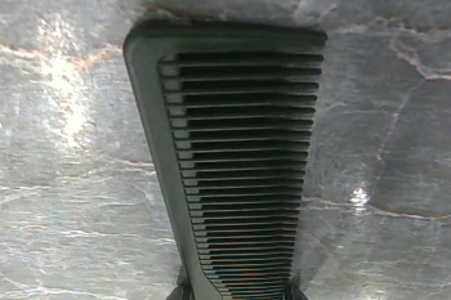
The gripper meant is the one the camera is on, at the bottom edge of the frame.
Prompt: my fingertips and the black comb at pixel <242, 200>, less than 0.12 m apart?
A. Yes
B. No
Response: A

